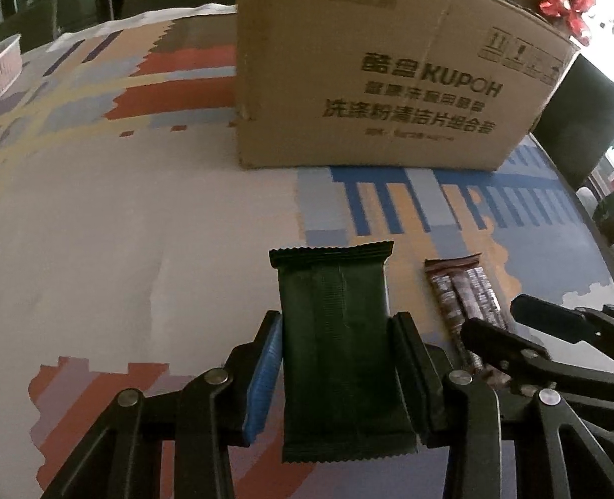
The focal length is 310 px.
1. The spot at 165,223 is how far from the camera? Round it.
7 inches
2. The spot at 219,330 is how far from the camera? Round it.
6 inches
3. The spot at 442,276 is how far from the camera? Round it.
7 inches
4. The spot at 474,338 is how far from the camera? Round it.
5 inches
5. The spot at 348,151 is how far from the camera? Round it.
8 inches
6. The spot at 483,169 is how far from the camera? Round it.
10 inches
